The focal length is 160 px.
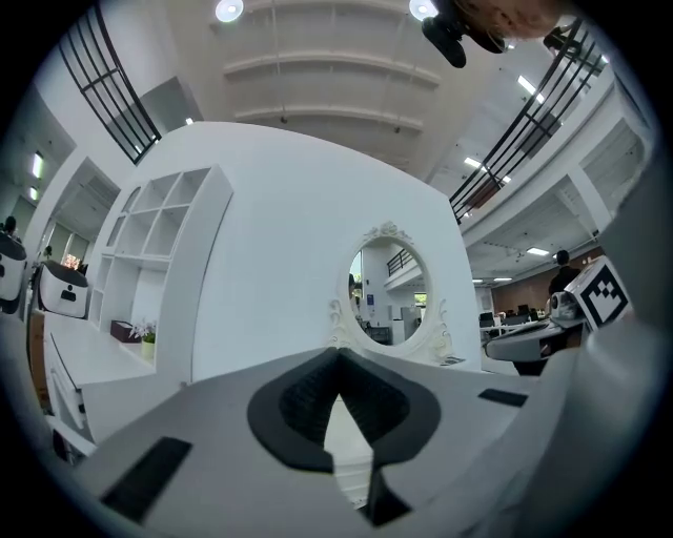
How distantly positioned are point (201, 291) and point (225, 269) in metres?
0.193

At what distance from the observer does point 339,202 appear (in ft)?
3.256

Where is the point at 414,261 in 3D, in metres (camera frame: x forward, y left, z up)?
(0.890, -0.468, 0.034)

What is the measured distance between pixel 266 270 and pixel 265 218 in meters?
0.345

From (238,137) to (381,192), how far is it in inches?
63.28

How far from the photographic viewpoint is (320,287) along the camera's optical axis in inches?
31.40

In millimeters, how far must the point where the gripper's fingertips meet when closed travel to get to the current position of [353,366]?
31

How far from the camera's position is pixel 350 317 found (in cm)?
70.1

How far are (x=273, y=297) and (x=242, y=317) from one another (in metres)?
0.195

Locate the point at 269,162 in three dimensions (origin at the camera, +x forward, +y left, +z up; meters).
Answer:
(1.094, 0.540, 0.848)

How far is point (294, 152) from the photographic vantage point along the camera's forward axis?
115.4 cm

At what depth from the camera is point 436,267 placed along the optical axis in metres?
0.888

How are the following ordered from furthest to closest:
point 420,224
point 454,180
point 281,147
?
point 454,180, point 281,147, point 420,224

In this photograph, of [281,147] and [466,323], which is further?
[281,147]

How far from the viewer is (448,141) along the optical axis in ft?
10.606

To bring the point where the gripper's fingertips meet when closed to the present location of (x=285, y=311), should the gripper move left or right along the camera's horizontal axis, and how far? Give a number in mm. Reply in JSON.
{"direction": "left", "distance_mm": 258}

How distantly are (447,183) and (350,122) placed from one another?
12.860ft

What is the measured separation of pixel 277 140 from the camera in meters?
1.221

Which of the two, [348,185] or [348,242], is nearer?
[348,242]

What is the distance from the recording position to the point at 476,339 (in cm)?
74.6

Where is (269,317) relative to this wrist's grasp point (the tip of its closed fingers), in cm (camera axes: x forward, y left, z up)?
(61.6, 33.6, -19.9)

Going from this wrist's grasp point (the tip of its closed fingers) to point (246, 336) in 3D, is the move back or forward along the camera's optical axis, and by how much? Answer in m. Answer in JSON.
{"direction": "forward", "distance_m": 0.573}

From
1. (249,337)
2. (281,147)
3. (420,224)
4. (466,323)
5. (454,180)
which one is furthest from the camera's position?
(454,180)

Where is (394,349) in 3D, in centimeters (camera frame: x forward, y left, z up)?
(66.9, -27.4, -38.9)

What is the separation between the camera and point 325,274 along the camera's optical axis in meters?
0.822

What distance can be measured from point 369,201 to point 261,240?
0.737 meters

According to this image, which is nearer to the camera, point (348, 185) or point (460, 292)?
point (460, 292)
